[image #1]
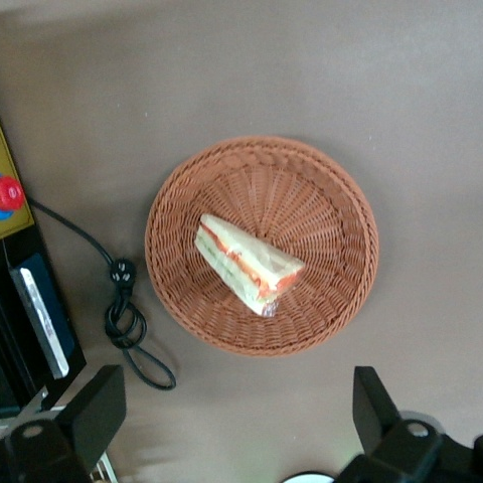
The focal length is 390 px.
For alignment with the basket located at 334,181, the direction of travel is right.
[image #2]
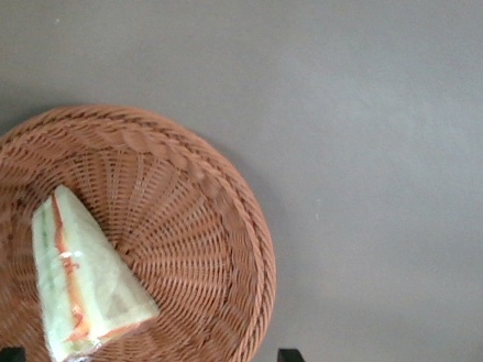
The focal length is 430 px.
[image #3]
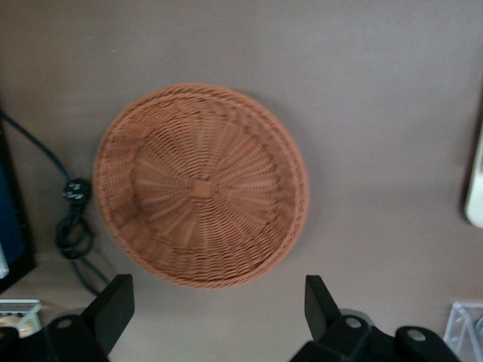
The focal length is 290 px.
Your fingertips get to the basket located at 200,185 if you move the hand five centimetres to the left, one centimetre up and twenty-eight centimetres forward.
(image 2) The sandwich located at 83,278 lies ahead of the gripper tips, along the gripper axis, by seventeen centimetres.
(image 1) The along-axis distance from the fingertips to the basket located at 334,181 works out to thirty-two centimetres.
